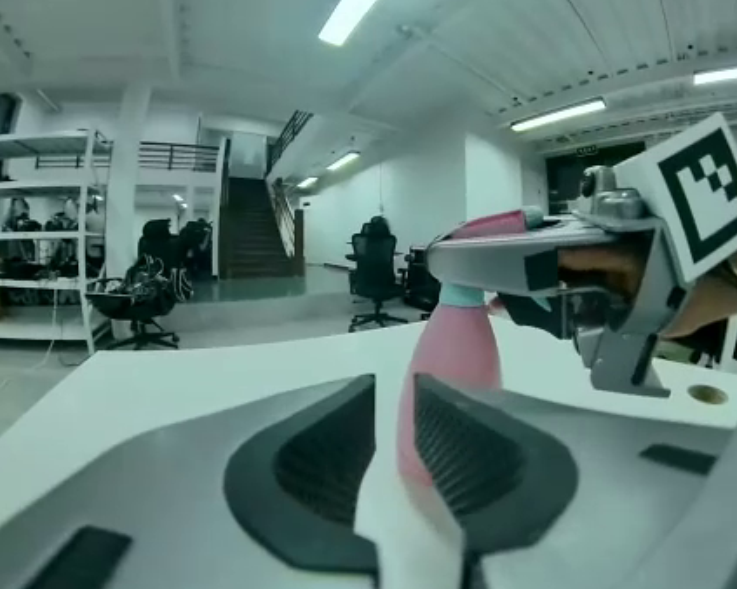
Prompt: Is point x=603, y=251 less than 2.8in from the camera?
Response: No

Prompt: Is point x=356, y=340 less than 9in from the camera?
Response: No

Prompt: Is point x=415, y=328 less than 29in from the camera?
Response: Yes

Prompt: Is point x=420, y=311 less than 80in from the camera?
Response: No

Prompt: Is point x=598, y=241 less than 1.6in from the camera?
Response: No

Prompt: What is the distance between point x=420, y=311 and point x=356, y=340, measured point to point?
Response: 287.9cm

